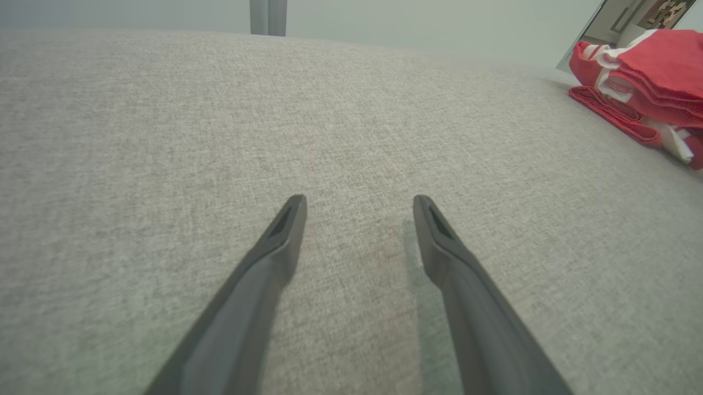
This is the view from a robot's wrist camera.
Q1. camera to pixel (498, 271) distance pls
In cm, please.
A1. The z-distance from the camera to pixel (498, 271) is 10.4 cm.

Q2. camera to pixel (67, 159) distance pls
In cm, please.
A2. The z-distance from the camera to pixel (67, 159) is 9.1 cm.

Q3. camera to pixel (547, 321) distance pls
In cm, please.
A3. The z-distance from the camera to pixel (547, 321) is 9.5 cm.

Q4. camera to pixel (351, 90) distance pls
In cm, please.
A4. The z-distance from the camera to pixel (351, 90) is 18.0 cm.

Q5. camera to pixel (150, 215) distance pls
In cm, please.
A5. The z-distance from the camera to pixel (150, 215) is 8.5 cm.

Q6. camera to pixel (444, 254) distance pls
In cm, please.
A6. The z-distance from the camera to pixel (444, 254) is 8.0 cm.

